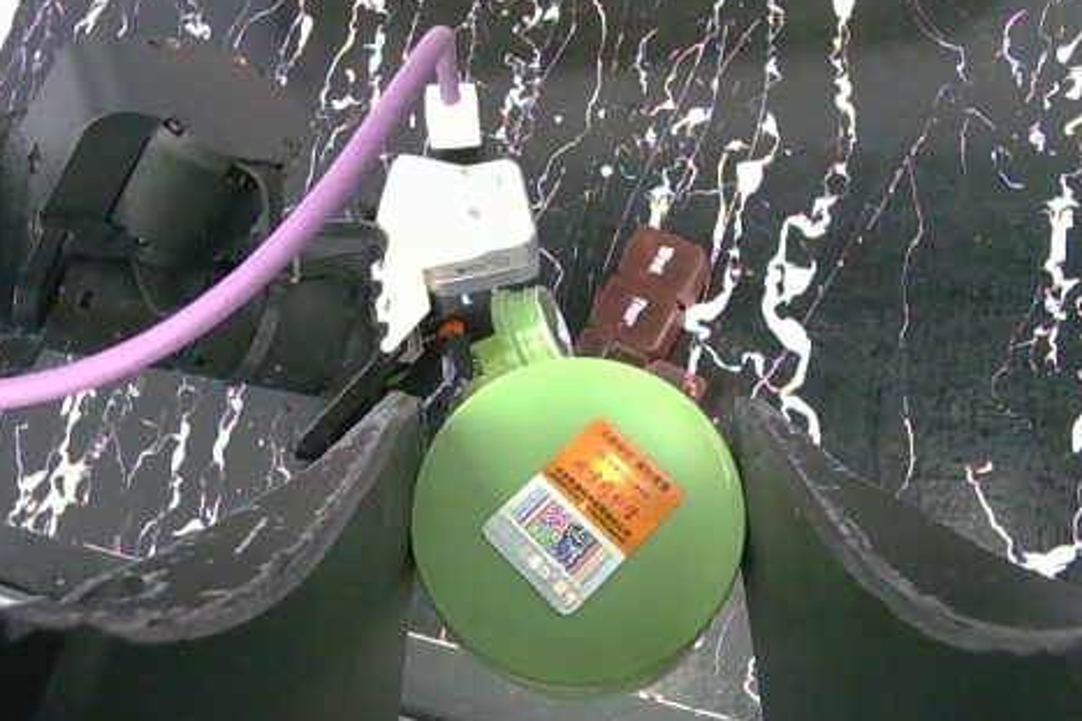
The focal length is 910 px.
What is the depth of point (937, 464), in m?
0.386
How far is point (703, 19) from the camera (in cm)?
50.1
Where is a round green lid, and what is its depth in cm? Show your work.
Position in the image: (580, 608)
Edge pixels: (486, 659), (669, 385)
Apparent size = √((669 - 486)² + (659 - 385)²) = 329 px
Physical size ≈ 4.7 cm
Distance = focal length · physical size / apparent size = 910 · 4.7 / 329 = 13.0 cm
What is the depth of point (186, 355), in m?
0.320
